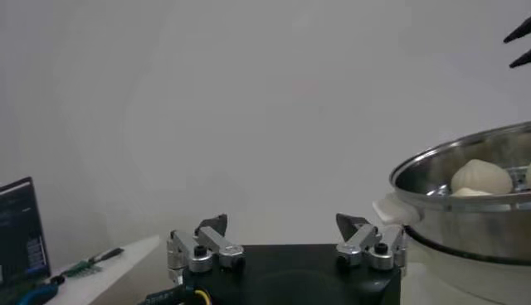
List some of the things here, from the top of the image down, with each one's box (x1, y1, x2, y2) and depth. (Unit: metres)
- metal steamer pot: [373, 122, 531, 266]; 0.264 m
- white steamed bun: [451, 159, 513, 195]; 0.402 m
- black laptop: [0, 177, 50, 304]; 0.650 m
- white steamed bun: [451, 187, 492, 196]; 0.397 m

